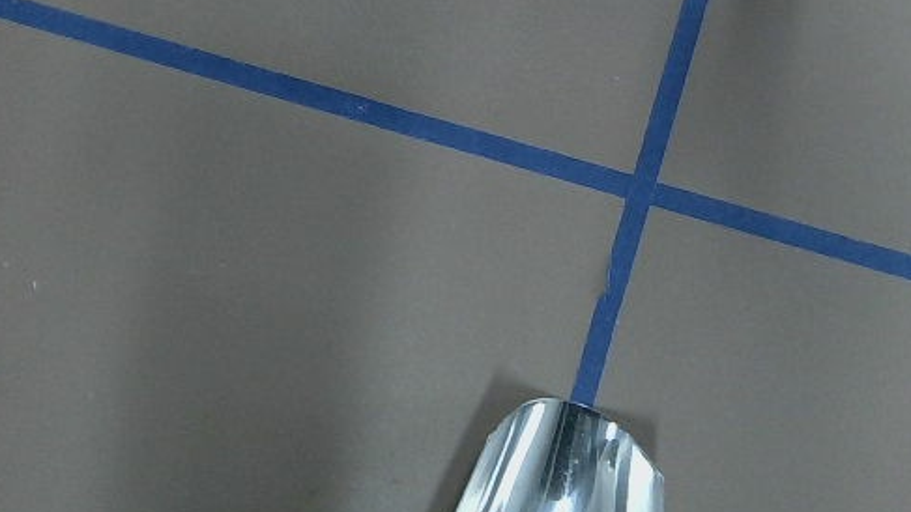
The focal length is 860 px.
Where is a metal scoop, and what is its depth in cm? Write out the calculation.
Location: (562, 503)
Edge pixels: (464, 490), (661, 490)
Size in pixels = 661 − 464 = 197 px
True size ≈ 7.7 cm
Depth = focal length × true size / size in pixels = 860 × 7.7 / 197 = 33.6 cm
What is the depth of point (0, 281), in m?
0.337
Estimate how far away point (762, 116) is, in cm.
35.6
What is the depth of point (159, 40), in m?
0.343
